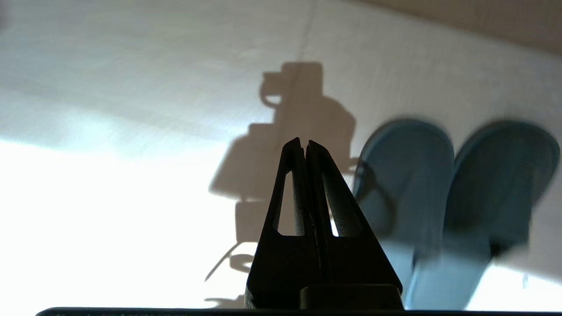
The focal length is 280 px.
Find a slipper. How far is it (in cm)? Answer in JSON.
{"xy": [506, 163], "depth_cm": 34.8}
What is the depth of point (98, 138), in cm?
34.5
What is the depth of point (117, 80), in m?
0.34
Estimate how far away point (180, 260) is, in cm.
36.1
